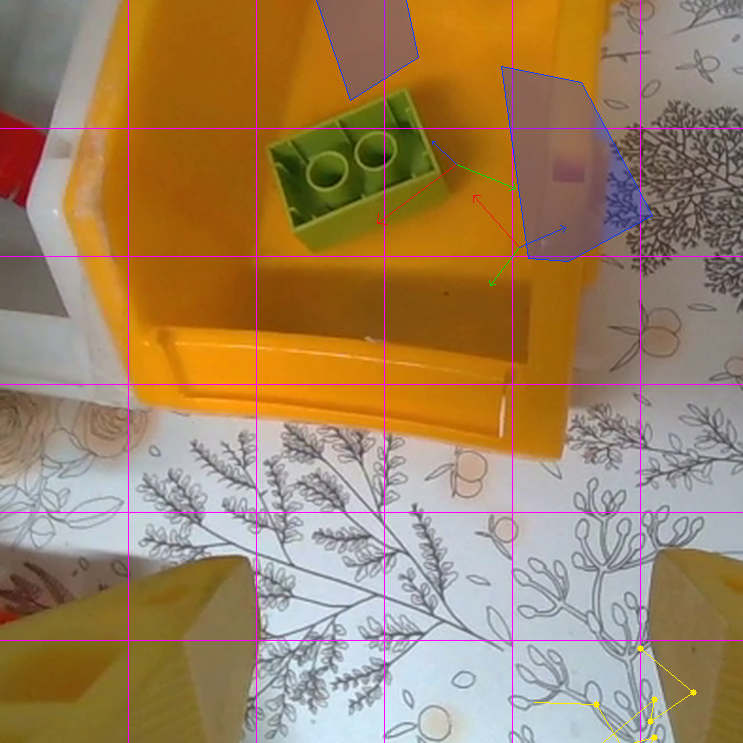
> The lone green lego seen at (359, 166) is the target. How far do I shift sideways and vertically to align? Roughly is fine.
26 millimetres left, then 15 millimetres up
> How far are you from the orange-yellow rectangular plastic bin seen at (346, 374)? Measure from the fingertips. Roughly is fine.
98 millimetres
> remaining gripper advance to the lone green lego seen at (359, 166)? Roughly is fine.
155 millimetres
